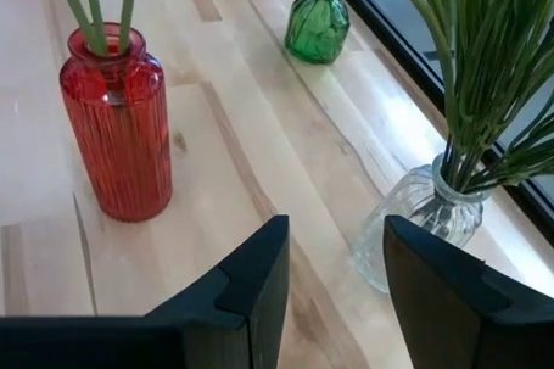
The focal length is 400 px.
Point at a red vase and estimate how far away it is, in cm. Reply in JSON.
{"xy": [113, 84], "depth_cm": 20.1}
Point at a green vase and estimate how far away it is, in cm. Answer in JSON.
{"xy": [317, 29], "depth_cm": 41.3}
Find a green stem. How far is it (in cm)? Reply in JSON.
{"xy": [130, 1], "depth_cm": 17.5}
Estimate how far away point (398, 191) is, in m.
0.246
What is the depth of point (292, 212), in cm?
31.5
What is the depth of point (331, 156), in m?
0.362
